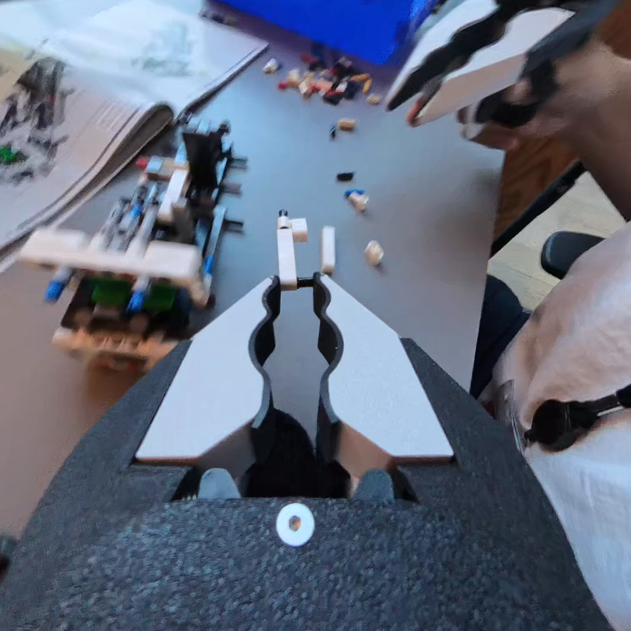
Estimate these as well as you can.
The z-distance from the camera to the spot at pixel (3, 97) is 0.223 metres.
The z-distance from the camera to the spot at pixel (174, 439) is 0.065 metres.
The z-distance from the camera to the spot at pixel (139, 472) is 0.059 metres.
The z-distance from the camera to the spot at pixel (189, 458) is 0.062 metres.
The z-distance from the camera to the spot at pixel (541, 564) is 0.052 metres.
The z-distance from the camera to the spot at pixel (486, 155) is 0.332 metres.
